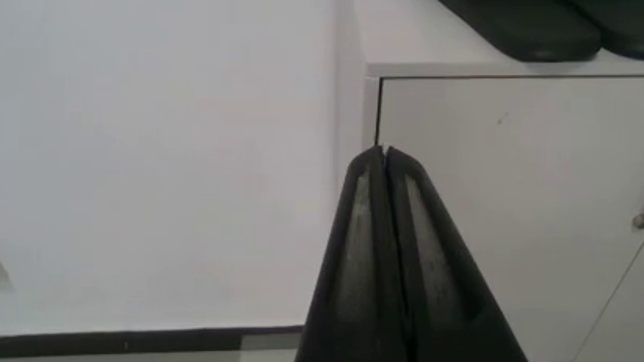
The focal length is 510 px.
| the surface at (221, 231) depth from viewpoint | 73 centimeters |
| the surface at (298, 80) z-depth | 59 centimeters |
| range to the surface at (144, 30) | 55 centimeters |
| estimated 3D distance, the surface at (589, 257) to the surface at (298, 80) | 35 centimeters |
